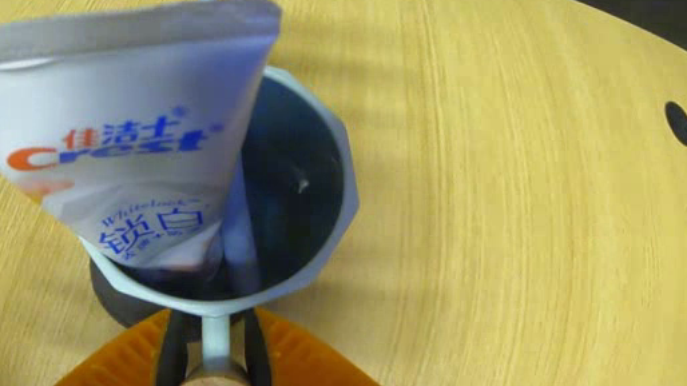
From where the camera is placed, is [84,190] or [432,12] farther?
[432,12]

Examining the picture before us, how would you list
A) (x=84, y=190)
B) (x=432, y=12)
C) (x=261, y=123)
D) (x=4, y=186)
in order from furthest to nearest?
(x=432, y=12) > (x=4, y=186) > (x=261, y=123) > (x=84, y=190)

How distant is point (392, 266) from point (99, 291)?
0.441 feet

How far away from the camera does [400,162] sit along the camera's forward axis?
0.230m

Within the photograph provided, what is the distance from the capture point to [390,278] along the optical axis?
0.205 meters

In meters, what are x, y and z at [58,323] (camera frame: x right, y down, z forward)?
(-0.122, 0.075, 0.156)

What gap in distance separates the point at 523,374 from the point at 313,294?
134 mm

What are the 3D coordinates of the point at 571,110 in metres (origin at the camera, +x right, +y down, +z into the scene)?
(0.174, -0.058, 0.280)

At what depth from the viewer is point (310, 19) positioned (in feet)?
0.838

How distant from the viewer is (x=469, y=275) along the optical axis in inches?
8.49

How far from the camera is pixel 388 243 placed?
0.693ft

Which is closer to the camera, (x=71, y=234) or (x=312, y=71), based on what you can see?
(x=71, y=234)

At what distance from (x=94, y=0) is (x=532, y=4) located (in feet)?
1.166

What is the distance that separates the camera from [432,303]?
20.5 cm

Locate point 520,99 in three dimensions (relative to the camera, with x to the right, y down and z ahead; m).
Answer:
(0.125, -0.064, 0.270)

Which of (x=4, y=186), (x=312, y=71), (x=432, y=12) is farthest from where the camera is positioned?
(x=432, y=12)

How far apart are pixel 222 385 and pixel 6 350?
0.138 meters

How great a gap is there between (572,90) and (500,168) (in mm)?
118

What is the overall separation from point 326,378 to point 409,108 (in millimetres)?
184

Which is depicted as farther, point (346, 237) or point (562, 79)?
point (562, 79)

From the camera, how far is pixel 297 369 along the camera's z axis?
0.105 metres

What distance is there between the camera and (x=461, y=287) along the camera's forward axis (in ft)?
0.696

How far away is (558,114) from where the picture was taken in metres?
0.275
